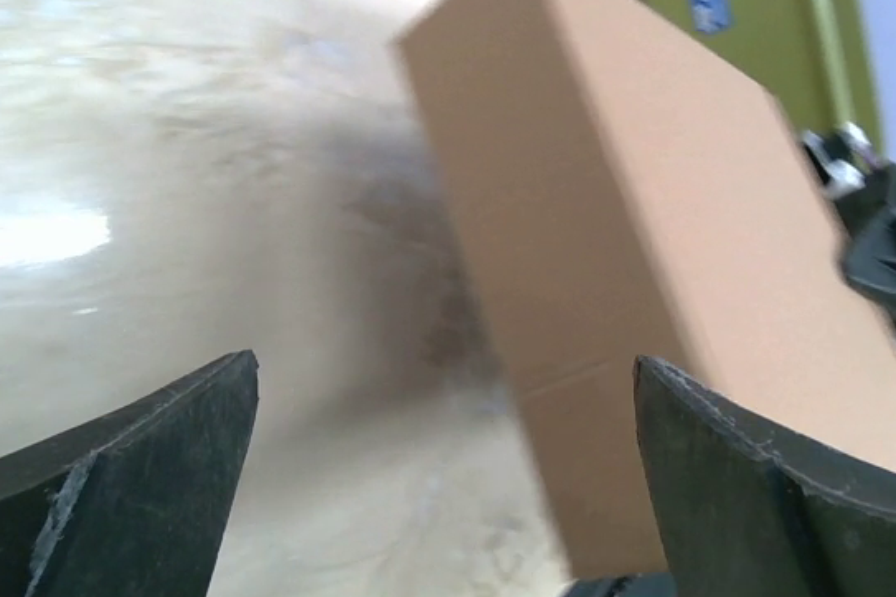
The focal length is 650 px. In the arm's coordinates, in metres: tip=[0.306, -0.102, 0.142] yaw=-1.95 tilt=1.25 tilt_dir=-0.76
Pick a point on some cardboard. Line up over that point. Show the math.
Cardboard: pixel (641, 213)
Where the gripper would land: (173, 384)
Gap right in the picture ≈ 0.043 m
Gap up in the picture ≈ 0.041 m
Picture right, in the arm's axes = (cos(yaw), sin(yaw)) = (cos(-1.95), sin(-1.95)) = (-0.370, -0.929)
Picture up, in the arm's axes = (-sin(yaw), cos(yaw)) = (0.929, -0.370)
Move = gap right × picture right + gap up × picture up = 0.043 × (-0.370, -0.929) + 0.041 × (0.929, -0.370) = (0.022, -0.055) m
New position = tip + move = (0.306, -0.102) + (0.022, -0.055) = (0.328, -0.157) m
Length of the move = √(0.022² + (-0.055)²) = 0.059 m
Lined up before moving (within 0.02 m)? 0.059 ≥ 0.02, so no
